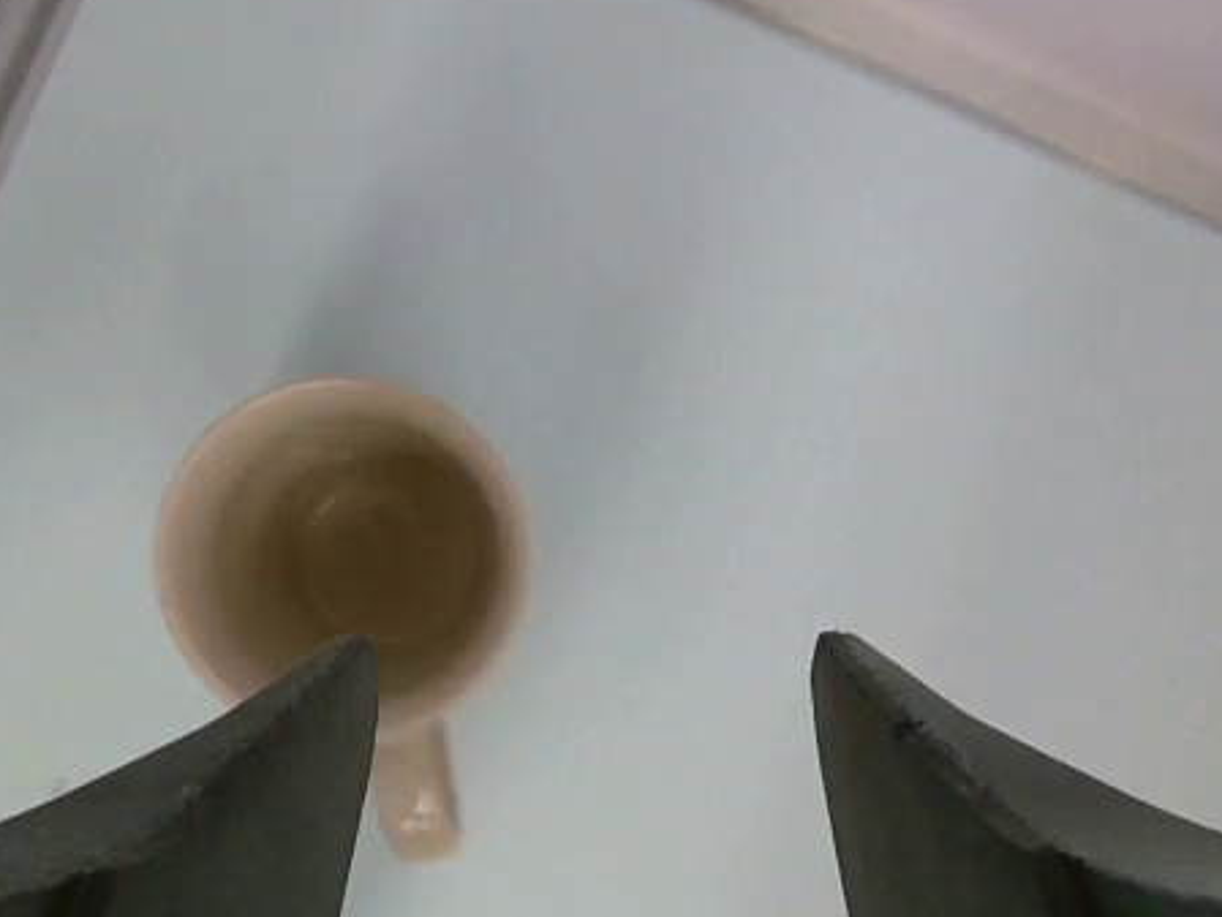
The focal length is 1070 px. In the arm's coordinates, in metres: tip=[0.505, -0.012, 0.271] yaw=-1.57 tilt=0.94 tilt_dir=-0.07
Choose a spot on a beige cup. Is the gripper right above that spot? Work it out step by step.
Beige cup: at (338, 510)
Where the gripper would land: (536, 616)
Offset right in the image ≈ -0.071 m
Offset up in the image ≈ 0.039 m
Image right, in the arm's axes = (cos(yaw), sin(yaw)) = (cos(-1.57), sin(-1.57)) = (0.001, -1.000)
Image up, in the arm's axes = (-sin(yaw), cos(yaw)) = (1.000, 0.001)
Move = offset right · image right + offset up · image up = -0.071 · (0.001, -1.000) + 0.039 · (1.000, 0.001) = (0.039, 0.071) m
Goal = tip + move = (0.505, -0.012) + (0.039, 0.071) = (0.544, 0.059) m
Distance to move = √(0.039² + 0.071²) = 0.081 m
Lined up (within 0.02 m)? 0.081 ≥ 0.02, so no
